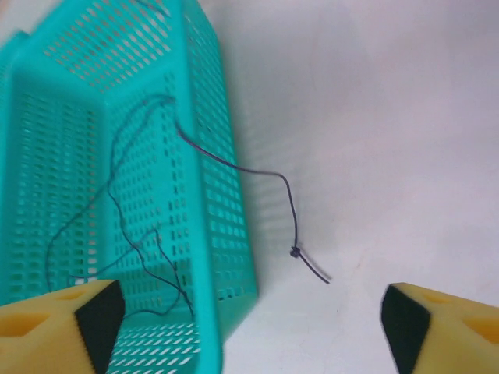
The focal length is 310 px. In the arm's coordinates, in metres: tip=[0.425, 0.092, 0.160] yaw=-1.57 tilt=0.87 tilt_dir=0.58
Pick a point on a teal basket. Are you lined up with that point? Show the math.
Teal basket: pixel (94, 61)
Where the gripper would land, going straight down: (364, 276)
Offset right in the picture ≈ -0.269 m
Offset up in the picture ≈ 0.231 m
Picture right, in the arm's axes = (cos(yaw), sin(yaw)) = (cos(-1.57), sin(-1.57)) = (0.001, -1.000)
Picture up, in the arm's axes = (-sin(yaw), cos(yaw)) = (1.000, 0.001)
Move = offset right · picture right + offset up · picture up = -0.269 · (0.001, -1.000) + 0.231 · (1.000, 0.001) = (0.231, 0.269) m
Goal = tip + move = (0.425, 0.092) + (0.231, 0.269) = (0.656, 0.361) m
Distance to move = √(0.231² + 0.269²) = 0.355 m
Lined up (within 0.02 m)? 0.355 ≥ 0.02, so no
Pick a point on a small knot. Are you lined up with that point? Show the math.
Small knot: pixel (295, 252)
Where the gripper would land, going straight down: (364, 276)
Offset right in the picture ≈ -0.050 m
Offset up in the picture ≈ 0.016 m
Picture right, in the arm's axes = (cos(yaw), sin(yaw)) = (cos(-1.57), sin(-1.57)) = (0.001, -1.000)
Picture up, in the arm's axes = (-sin(yaw), cos(yaw)) = (1.000, 0.001)
Move = offset right · picture right + offset up · picture up = -0.050 · (0.001, -1.000) + 0.016 · (1.000, 0.001) = (0.016, 0.050) m
Goal = tip + move = (0.425, 0.092) + (0.016, 0.050) = (0.441, 0.142) m
Distance to move = √(0.016² + 0.050²) = 0.052 m
Lined up (within 0.02 m)? 0.052 ≥ 0.02, so no
